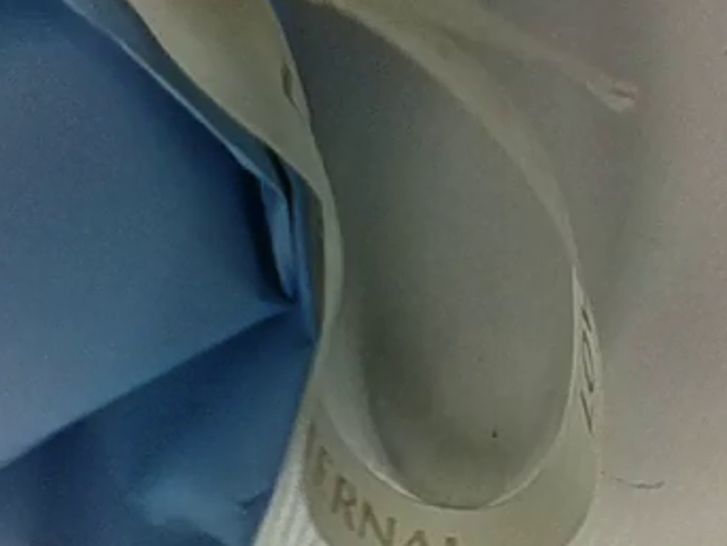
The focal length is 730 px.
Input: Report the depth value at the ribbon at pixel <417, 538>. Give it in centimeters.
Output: 14.1
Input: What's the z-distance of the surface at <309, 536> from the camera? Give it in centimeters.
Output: 15.3
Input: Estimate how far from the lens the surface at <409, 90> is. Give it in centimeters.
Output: 13.7
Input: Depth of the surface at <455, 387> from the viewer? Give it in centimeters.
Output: 14.5
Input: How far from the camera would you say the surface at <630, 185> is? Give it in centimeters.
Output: 13.5
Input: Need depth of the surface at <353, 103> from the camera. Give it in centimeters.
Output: 13.8
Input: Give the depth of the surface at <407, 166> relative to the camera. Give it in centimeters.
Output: 13.9
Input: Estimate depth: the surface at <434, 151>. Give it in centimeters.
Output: 13.8
